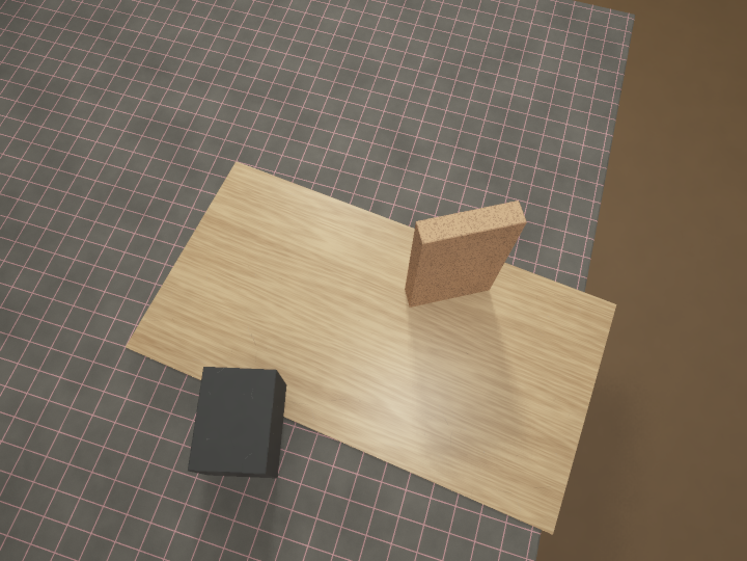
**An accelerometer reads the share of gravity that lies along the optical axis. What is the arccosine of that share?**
About 22 degrees

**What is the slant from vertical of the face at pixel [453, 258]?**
About 0 degrees

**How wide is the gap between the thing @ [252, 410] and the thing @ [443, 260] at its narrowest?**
About 0.160 m

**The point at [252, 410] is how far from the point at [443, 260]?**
About 0.226 m

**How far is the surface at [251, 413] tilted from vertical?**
About 90 degrees

